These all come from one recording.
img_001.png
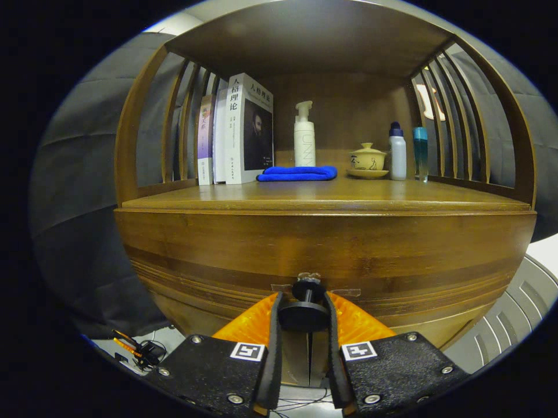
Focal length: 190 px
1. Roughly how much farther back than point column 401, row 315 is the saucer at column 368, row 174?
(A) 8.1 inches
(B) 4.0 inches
A
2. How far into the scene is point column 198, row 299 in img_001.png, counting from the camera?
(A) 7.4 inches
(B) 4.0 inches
A
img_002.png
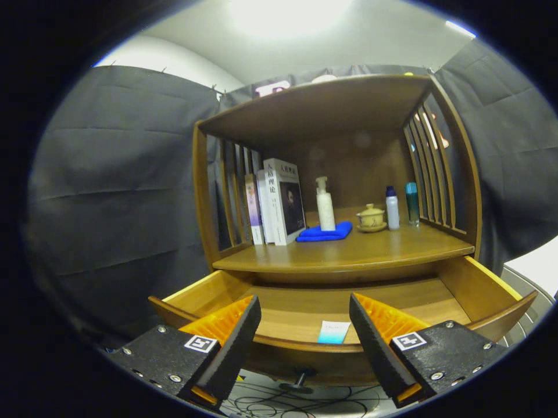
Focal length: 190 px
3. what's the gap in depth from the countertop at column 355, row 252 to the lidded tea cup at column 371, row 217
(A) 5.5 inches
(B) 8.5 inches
A
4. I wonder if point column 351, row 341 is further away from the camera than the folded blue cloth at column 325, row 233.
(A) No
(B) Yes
A
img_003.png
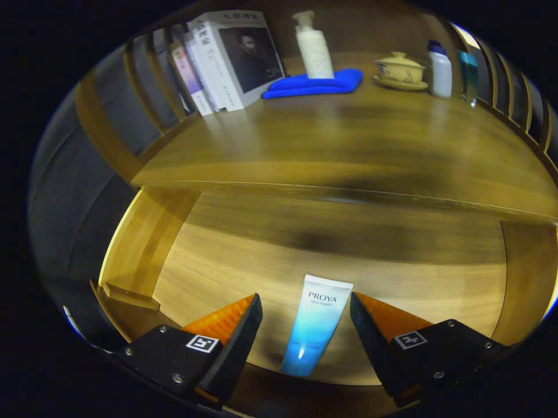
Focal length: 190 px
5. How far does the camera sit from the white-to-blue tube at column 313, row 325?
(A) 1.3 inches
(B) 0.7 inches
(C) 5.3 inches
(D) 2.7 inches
C
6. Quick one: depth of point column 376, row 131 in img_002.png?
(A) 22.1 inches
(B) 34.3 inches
A
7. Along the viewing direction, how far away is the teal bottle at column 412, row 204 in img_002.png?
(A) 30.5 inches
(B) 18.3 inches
B
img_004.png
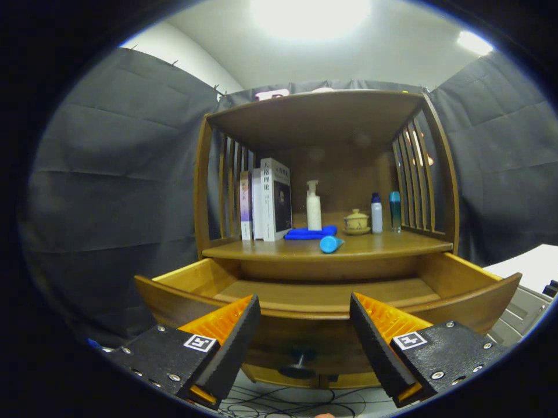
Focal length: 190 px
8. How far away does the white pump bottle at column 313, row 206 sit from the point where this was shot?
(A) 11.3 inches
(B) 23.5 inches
B
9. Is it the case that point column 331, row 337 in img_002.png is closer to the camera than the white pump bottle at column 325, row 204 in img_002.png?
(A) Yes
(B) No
A
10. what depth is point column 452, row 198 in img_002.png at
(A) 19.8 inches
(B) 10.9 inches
B
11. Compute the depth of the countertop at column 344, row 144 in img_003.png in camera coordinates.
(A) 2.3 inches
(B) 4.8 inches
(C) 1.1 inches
B
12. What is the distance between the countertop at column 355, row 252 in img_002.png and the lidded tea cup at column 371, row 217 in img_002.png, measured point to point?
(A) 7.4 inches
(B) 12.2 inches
A
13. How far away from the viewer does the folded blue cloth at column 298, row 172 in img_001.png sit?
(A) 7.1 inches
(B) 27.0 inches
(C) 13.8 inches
C
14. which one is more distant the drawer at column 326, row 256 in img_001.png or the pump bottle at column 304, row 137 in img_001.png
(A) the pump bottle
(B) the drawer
A
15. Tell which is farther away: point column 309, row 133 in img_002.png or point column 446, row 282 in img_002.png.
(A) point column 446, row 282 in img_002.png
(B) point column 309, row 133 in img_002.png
B
